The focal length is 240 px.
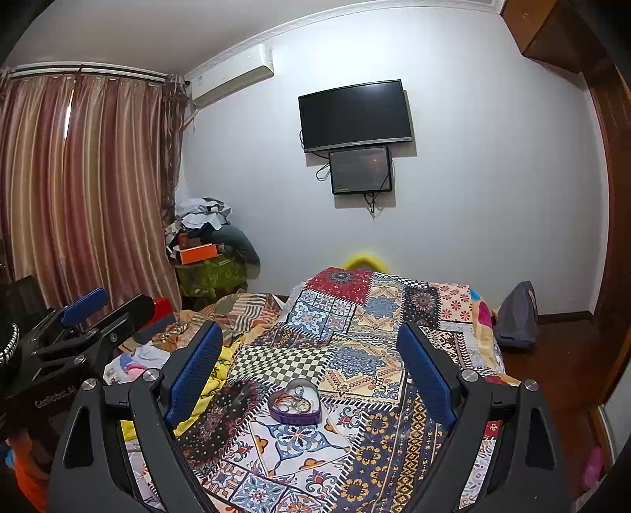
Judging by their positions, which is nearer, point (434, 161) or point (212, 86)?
point (434, 161)

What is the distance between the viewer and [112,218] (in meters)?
1.43

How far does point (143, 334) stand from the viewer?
106.3 centimetres

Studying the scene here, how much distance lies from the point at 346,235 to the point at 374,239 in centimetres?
19.8

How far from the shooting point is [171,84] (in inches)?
65.51

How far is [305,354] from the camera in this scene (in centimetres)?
54.6

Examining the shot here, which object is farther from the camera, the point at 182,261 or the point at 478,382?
the point at 182,261

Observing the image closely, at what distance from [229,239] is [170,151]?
3.749ft

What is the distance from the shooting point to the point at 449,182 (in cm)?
129.9

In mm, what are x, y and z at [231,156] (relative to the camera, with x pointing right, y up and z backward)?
(-654, 892, -1882)

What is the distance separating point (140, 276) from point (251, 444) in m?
1.84

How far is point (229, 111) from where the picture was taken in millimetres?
1773

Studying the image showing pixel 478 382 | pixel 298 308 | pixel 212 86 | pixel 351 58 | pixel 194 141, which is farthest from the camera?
pixel 194 141

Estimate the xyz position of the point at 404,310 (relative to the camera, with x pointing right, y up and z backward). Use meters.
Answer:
(0.344, -0.176, -0.810)

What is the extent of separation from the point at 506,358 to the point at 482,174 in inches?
45.47

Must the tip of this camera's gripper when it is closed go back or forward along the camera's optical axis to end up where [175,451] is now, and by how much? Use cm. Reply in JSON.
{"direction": "back", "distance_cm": 8.3}

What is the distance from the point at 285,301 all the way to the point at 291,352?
0.70 meters

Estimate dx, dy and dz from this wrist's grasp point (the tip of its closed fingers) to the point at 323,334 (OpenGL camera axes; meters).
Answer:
(0.050, -0.205, -0.650)

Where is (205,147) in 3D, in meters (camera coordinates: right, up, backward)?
(-0.963, 1.065, -1.970)

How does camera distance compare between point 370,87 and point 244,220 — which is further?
point 244,220

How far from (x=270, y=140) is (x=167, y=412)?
6.349 feet

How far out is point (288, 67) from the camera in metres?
1.46

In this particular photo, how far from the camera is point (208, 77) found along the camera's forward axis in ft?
5.27

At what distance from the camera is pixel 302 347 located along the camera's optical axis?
720 millimetres

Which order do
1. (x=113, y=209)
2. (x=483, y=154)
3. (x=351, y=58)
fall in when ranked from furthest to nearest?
1. (x=113, y=209)
2. (x=351, y=58)
3. (x=483, y=154)

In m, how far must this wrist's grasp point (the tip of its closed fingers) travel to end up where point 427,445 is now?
0.36

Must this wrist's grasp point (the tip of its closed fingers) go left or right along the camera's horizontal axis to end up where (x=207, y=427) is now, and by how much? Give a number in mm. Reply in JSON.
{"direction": "left", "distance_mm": 213}
